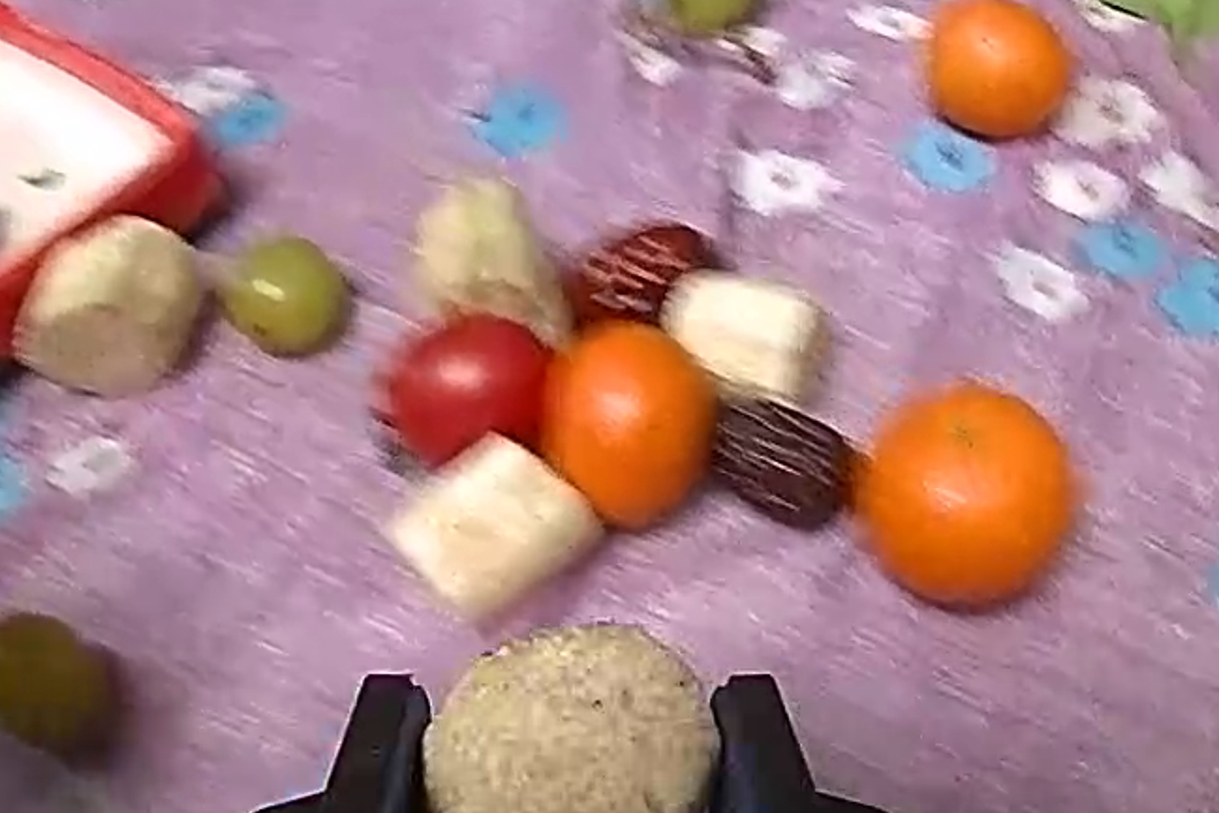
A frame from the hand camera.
Someone behind the camera is looking at the green fruit seen at (284, 295). Which way should they turn their head to see the small orange seen at (628, 414), left or right?
Answer:
Right
Is the green fruit seen at (284, 295) lost if only the left half of the frame is kept?
Answer:
No
